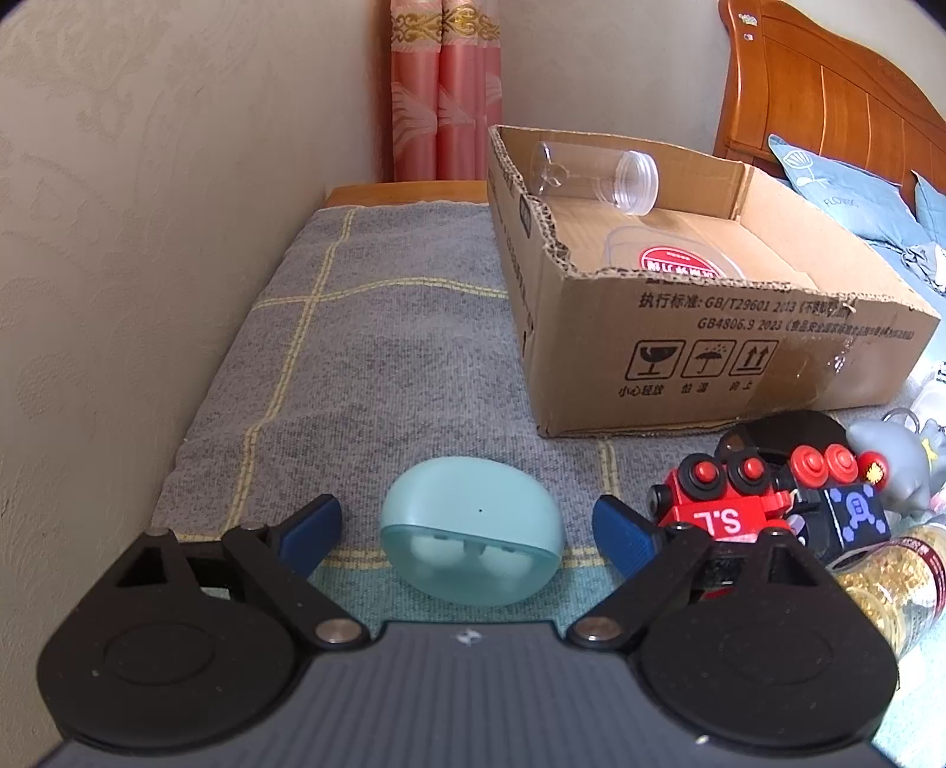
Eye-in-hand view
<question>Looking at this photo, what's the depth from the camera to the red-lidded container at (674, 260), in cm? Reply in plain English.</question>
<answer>The red-lidded container at (674, 260) lies at roughly 18.0 cm from the camera.</answer>
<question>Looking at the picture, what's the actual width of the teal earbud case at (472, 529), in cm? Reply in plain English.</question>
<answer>A grasp on the teal earbud case at (472, 529) requires a jaw opening of about 5.7 cm.</answer>
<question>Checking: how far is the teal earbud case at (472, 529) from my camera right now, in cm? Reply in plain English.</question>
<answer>From where the picture was taken, the teal earbud case at (472, 529) is about 12.3 cm away.</answer>
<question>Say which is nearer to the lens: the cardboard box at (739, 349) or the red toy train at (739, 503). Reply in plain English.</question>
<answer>Measured from the camera, the closer of the cardboard box at (739, 349) and the red toy train at (739, 503) is the red toy train.</answer>
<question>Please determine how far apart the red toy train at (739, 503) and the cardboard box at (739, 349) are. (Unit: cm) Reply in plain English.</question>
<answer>The real-world distance between the red toy train at (739, 503) and the cardboard box at (739, 349) is approximately 5.9 cm.</answer>
